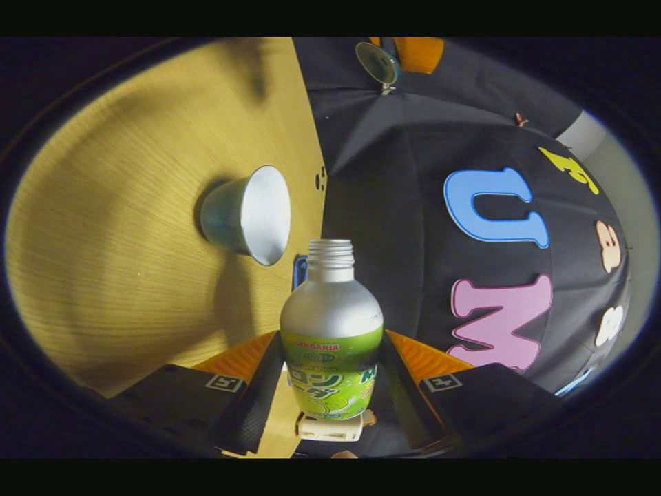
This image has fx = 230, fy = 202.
**Question:** How far away from the viewer does the green label at (332, 377) sit? Roughly is fine.
**Answer:** Around 110 millimetres

**Question:** Please tell me the depth of the spot at pixel (302, 391) as seen from the camera. Roughly is fine.
**Answer:** Around 120 millimetres

**Question:** I'd like the distance from the camera to the spot at pixel (490, 310). Roughly is fine.
**Answer:** Around 395 millimetres

**Question:** please estimate depth for the spot at pixel (347, 151)
Roughly is fine.
**Answer:** Around 551 millimetres

**Question:** Now find how far the spot at pixel (180, 209) is from the green label at (332, 377). Roughly is fine.
**Answer:** Around 149 millimetres

